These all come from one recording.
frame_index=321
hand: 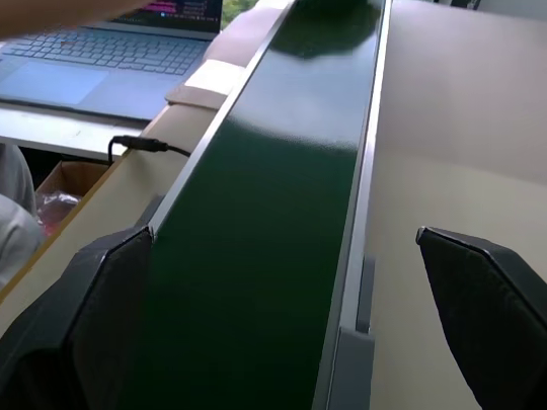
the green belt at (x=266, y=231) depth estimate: 6.8 inches
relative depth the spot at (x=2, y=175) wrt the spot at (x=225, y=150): 14.2 inches
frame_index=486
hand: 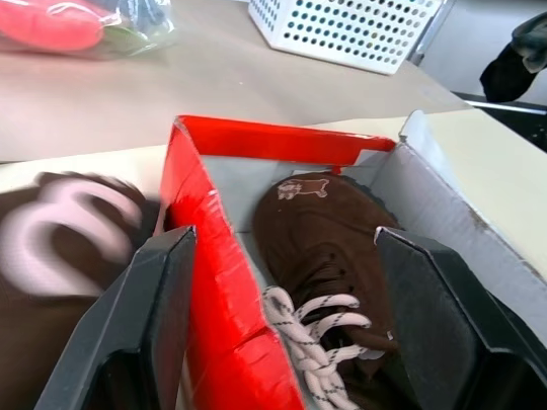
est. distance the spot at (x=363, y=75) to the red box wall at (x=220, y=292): 20.7 inches
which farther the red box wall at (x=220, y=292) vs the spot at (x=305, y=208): the spot at (x=305, y=208)
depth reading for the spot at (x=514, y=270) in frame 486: 7.6 inches
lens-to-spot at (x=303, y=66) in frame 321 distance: 11.3 inches
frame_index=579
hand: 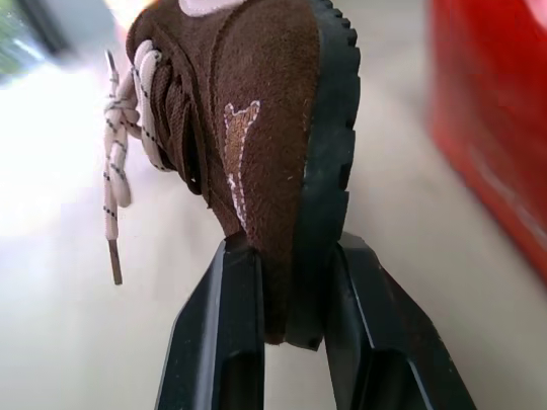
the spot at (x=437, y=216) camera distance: 6.6 inches
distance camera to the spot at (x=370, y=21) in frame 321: 13.5 inches
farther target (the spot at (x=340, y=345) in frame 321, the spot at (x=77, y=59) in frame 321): the spot at (x=77, y=59) in frame 321
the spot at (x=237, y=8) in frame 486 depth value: 25.5 inches
